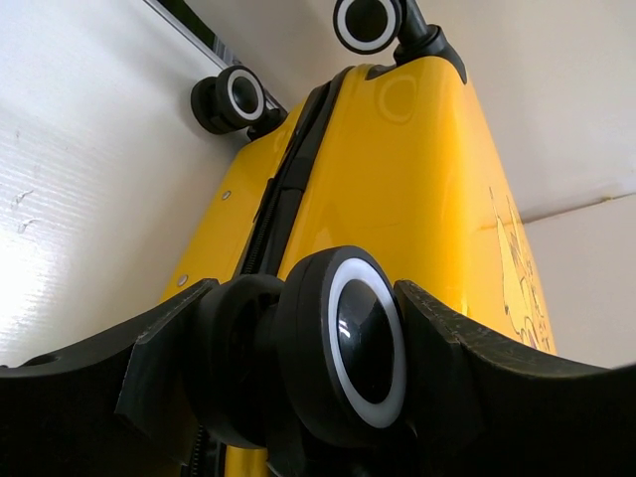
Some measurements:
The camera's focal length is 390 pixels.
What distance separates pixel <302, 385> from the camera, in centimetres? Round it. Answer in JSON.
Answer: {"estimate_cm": 9}
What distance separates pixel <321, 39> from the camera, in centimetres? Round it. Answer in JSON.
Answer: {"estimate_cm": 43}
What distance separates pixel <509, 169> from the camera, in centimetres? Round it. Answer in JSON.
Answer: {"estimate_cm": 66}
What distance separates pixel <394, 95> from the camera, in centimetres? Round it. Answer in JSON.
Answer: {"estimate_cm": 27}
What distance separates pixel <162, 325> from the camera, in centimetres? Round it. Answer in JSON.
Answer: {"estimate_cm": 10}
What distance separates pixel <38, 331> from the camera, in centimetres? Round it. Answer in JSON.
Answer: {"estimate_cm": 22}
